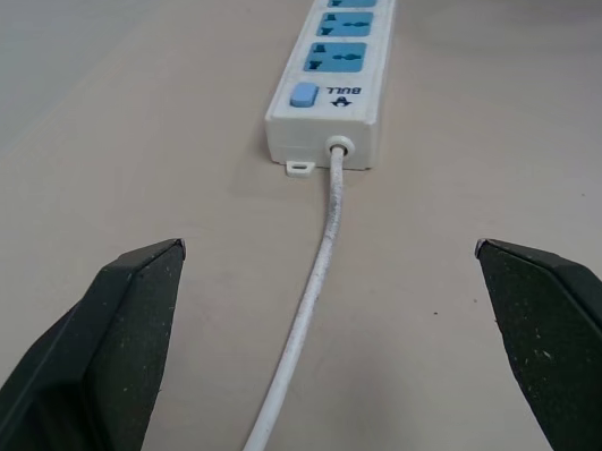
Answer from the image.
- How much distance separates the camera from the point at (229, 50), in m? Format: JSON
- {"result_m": 0.328}
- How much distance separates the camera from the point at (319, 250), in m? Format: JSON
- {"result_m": 0.199}
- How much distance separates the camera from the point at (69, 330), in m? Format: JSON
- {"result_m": 0.064}
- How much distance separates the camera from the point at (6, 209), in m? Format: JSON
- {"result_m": 0.233}
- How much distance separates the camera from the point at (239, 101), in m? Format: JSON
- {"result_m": 0.284}
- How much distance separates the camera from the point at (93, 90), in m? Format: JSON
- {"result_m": 0.306}
